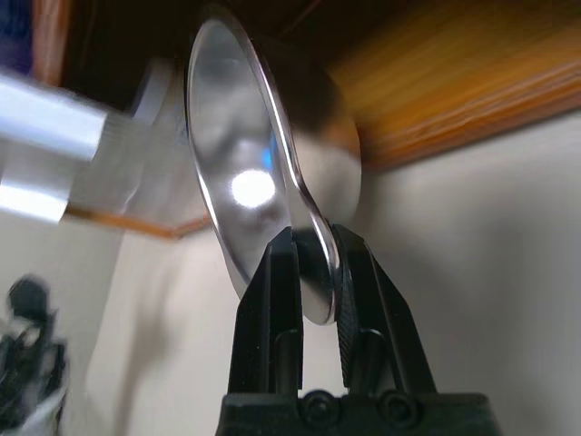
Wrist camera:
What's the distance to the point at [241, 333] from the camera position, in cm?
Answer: 7.2 centimeters
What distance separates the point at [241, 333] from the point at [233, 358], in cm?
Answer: 0.5 centimeters
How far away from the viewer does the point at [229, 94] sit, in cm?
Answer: 17.8 centimeters
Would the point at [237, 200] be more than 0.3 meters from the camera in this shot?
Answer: Nope
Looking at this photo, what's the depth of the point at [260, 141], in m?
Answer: 0.193 meters
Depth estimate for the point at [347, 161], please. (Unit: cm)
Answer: 10.9 centimeters
